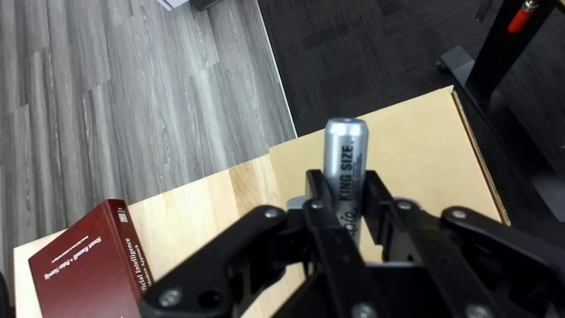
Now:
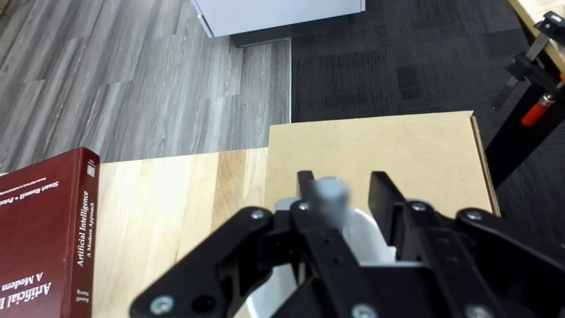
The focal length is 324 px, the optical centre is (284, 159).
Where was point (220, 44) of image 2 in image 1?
[182, 12]
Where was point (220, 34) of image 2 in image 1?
[179, 3]
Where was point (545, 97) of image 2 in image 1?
[527, 3]
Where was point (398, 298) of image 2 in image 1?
on the gripper
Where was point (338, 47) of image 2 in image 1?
out of view
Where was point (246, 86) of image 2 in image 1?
[224, 50]
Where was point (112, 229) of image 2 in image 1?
[162, 261]
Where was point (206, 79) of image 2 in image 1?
[182, 55]
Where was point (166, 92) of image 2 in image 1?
[148, 80]
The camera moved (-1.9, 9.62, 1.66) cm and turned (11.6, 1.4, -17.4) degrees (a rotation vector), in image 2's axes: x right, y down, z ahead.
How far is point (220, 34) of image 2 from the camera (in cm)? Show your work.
Same point in image 1: (179, 3)
Lens distortion: small
Without the rotation = (179, 3) rotated by (-11.6, -1.4, 17.4) degrees = (217, 53)
Disparity in y = 53 − 34 = 19 px
Pixels from centre = 53 − 159 = -106 px
Depth = (focal length × move down − pixels from centre × move ahead) ÷ disparity = (324 × 9.62 − (-106) × 1.66) ÷ 19 = (3116.88 − (-175.96)) ÷ 19 = 3292.84 ÷ 19 = 173.3 cm
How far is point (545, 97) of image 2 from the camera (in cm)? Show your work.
Same point in image 1: (527, 3)
Lens distortion: small
Without the rotation = (527, 3) rotated by (-11.6, -1.4, 17.4) degrees = (527, 150)
Disparity in y = 150 − 97 = 53 px
Pixels from centre = 150 − 159 = -9 px
Depth = (focal length × move down − pixels from centre × move ahead) ÷ disparity = (324 × 9.62 − (-9) × 1.66) ÷ 53 = (3116.88 − (-14.94)) ÷ 53 = 3131.82 ÷ 53 = 59.1 cm
